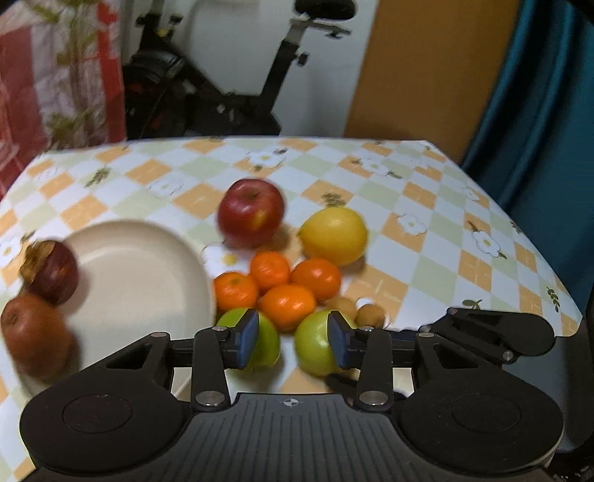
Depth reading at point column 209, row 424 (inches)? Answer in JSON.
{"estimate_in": 1.9}

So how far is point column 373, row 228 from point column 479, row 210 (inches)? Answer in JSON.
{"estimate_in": 10.0}

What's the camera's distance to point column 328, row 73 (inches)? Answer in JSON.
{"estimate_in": 40.7}

